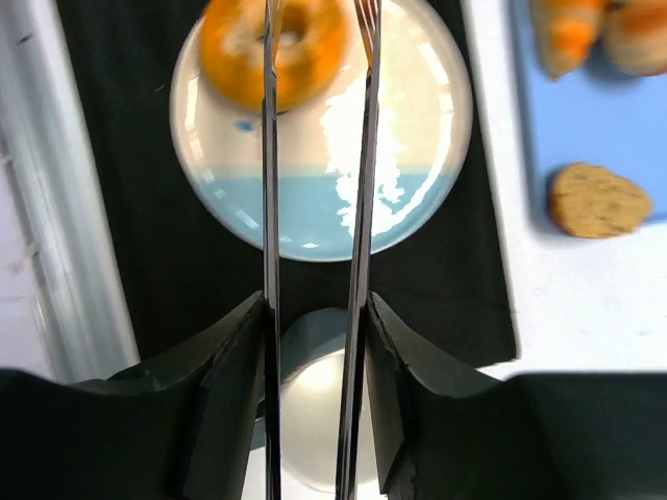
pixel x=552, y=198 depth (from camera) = 31.6 centimeters
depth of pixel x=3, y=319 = 28.5 centimeters
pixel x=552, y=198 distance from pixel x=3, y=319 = 41.6 centimeters
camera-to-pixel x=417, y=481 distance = 6.9 centimeters
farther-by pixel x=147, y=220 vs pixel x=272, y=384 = 14.7 centimeters
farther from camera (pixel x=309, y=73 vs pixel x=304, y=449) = pixel x=309, y=73
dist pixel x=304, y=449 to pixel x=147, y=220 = 19.1 centimeters
